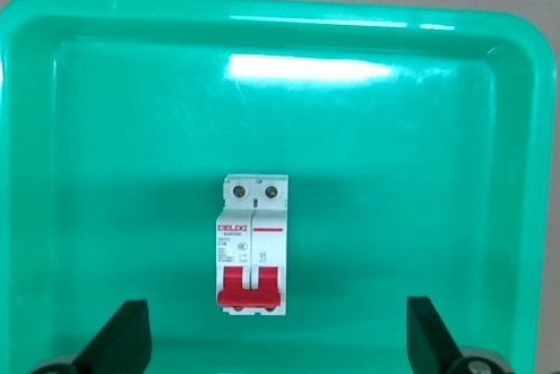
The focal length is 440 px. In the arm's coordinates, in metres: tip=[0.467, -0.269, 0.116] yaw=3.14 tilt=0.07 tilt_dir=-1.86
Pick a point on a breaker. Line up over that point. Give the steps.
Breaker: pixel (252, 219)
Going straight down, the gripper lands at: (282, 256)
Error right in the picture ~ -0.015 m
Error up in the picture ~ 0.019 m
Picture right, in the arm's axes = (cos(yaw), sin(yaw)) = (cos(3.14), sin(3.14)) = (-1.000, 0.002)
Picture up, in the arm's axes = (-sin(yaw), cos(yaw)) = (-0.002, -1.000)
Move = error right * picture right + error up * picture up = -0.015 * (-1.000, 0.002) + 0.019 * (-0.002, -1.000) = (0.015, -0.019) m
New position = tip + move = (0.467, -0.269) + (0.015, -0.019) = (0.482, -0.288) m
Distance to move = sqrt(0.015**2 + (-0.019)**2) = 0.024 m
Lined up already (within 0.02 m)? 0.024 >= 0.02, so no
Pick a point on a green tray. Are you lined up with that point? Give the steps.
Green tray: pixel (403, 119)
Going straight down, the gripper lands at: (282, 256)
Error right in the picture ~ 0.079 m
Error up in the picture ~ 0.070 m
Picture right, in the arm's axes = (cos(yaw), sin(yaw)) = (cos(3.14), sin(3.14)) = (-1.000, 0.002)
Picture up, in the arm's axes = (-sin(yaw), cos(yaw)) = (-0.002, -1.000)
Move = error right * picture right + error up * picture up = 0.079 * (-1.000, 0.002) + 0.070 * (-0.002, -1.000) = (-0.079, -0.070) m
New position = tip + move = (0.467, -0.269) + (-0.079, -0.070) = (0.388, -0.339) m
Distance to move = sqrt((-0.079)**2 + (-0.070)**2) = 0.106 m
Lined up (within 0.02 m)? 0.106 >= 0.02, so no
